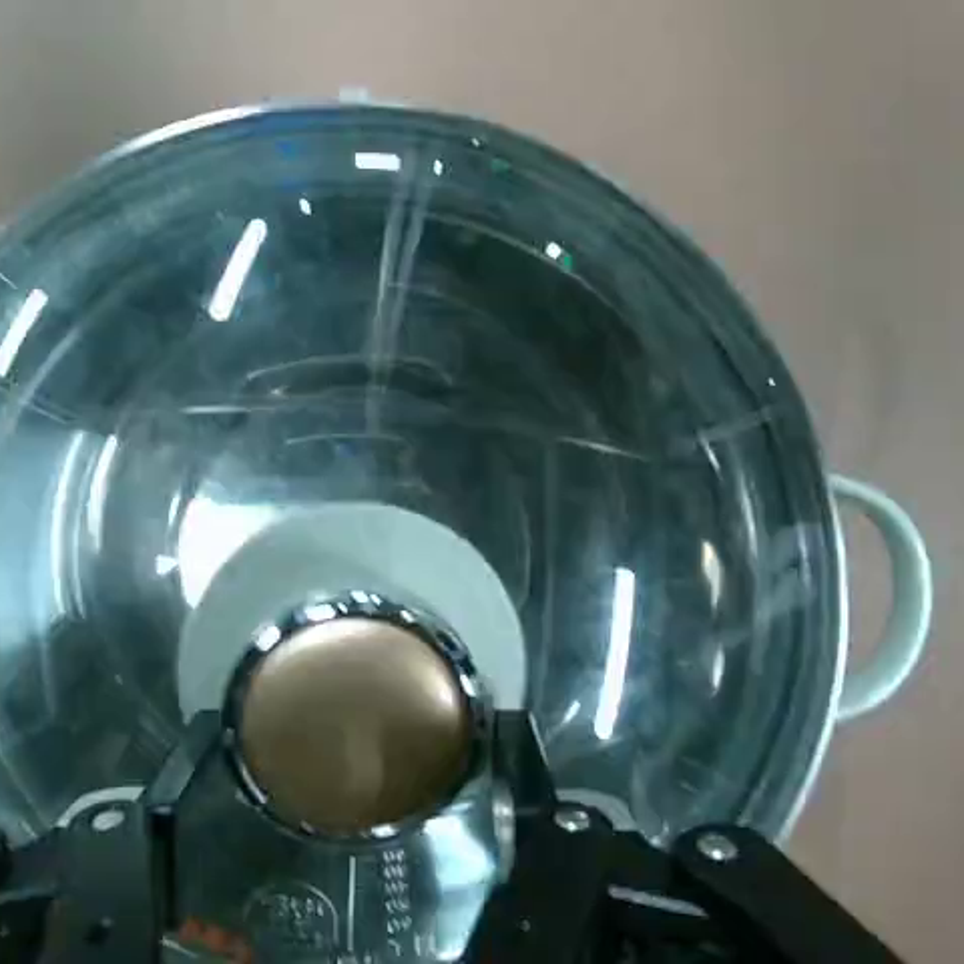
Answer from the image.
true width of the metal lid knob: 0.04 m
